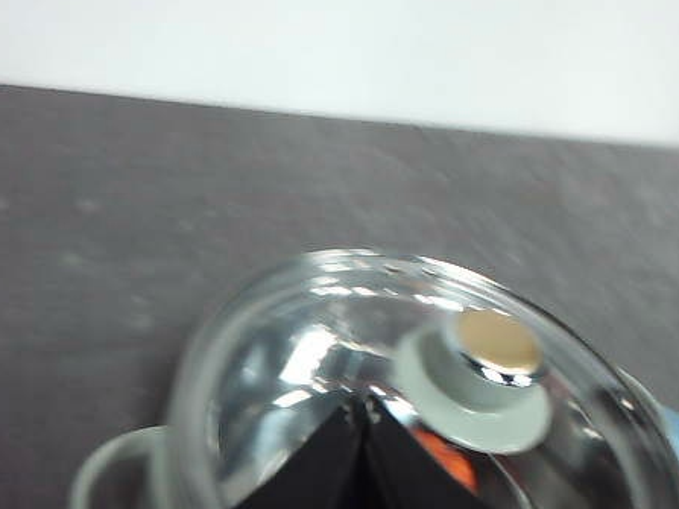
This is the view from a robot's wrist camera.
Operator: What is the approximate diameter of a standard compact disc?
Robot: About 12 centimetres
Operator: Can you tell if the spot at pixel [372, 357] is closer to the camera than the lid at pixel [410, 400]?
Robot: no
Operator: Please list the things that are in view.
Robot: In view are a pot, a transparent lid with a knob, an orange item inside the pot, a dark surface, a white background and dark gripper fingers.
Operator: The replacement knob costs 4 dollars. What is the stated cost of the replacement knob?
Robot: 4 dollars
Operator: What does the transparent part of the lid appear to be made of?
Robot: It appears to be made of glass.
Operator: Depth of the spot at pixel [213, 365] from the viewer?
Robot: 12.4 inches
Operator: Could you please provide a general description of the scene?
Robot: A pot covered with a transparent lid stands on a dark, greyish surface, with a plain white area behind it. The lid has a pale knob with a tan top, and something orange is visible beneath it. Dark gripper fingers extend into the view from the bottom edge.
